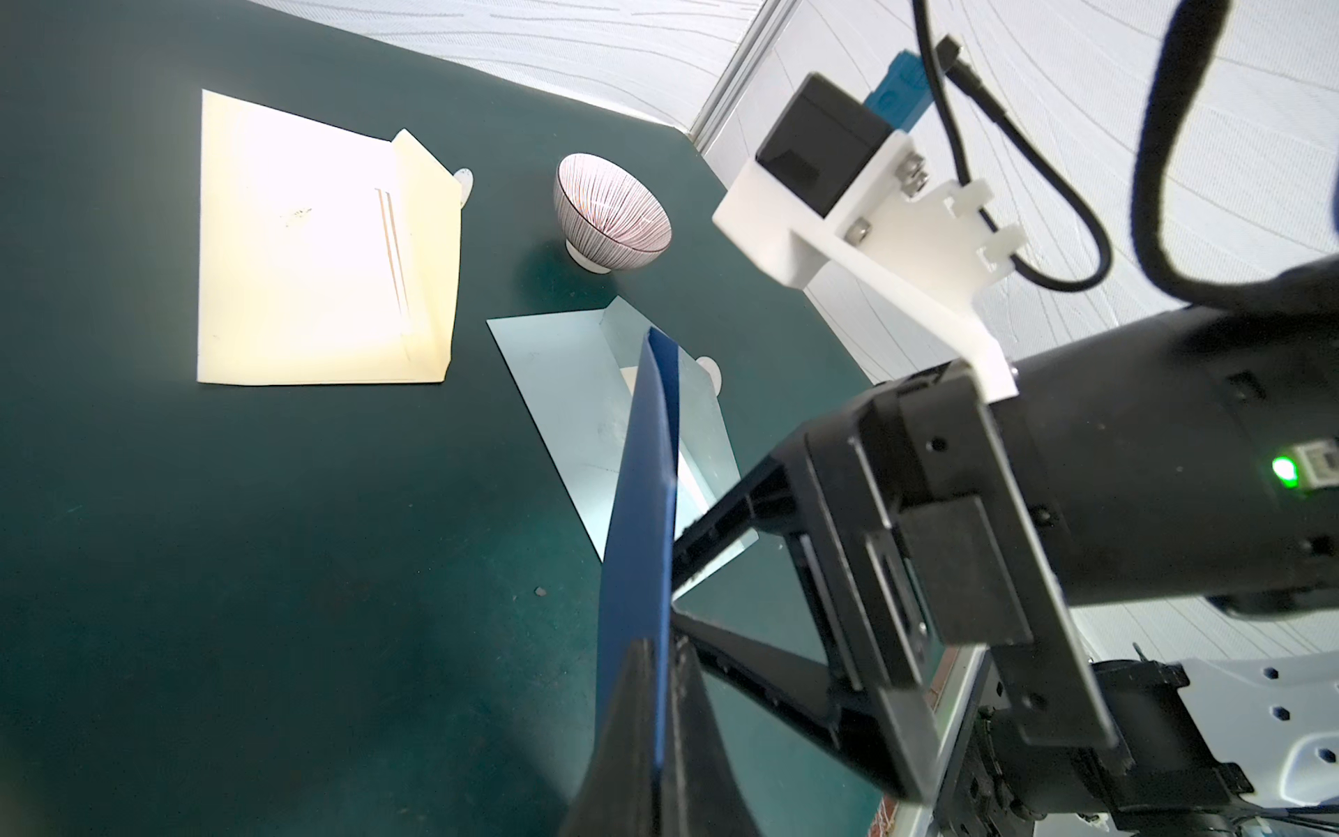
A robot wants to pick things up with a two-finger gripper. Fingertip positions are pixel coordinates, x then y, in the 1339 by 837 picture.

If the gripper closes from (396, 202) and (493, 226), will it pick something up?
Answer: Yes

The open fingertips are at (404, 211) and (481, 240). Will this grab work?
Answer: Yes

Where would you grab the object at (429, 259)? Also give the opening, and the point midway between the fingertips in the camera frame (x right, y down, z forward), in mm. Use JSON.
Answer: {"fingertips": [[394, 176], [487, 237]], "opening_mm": 68, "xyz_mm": [-152, -126, 325]}

